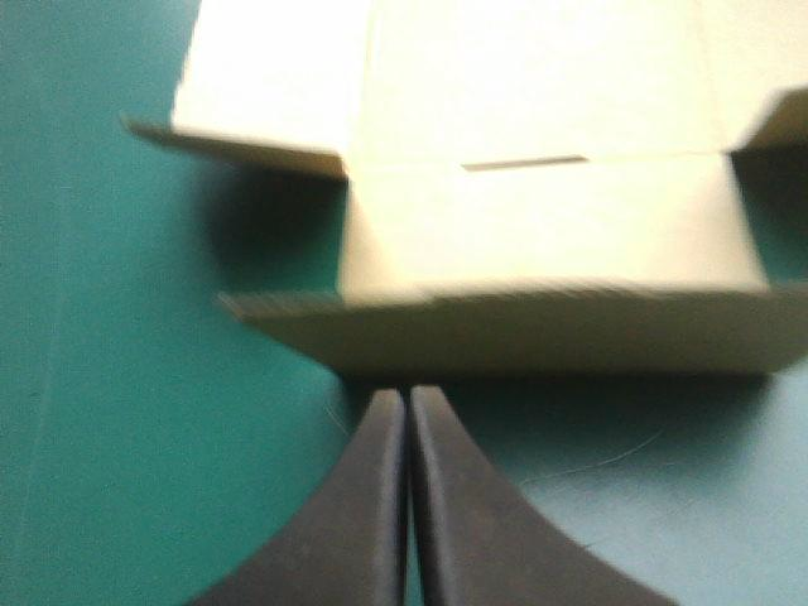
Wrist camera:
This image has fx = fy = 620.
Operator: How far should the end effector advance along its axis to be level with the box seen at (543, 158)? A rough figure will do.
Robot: ~20 cm.
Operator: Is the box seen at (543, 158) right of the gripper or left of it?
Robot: Right.
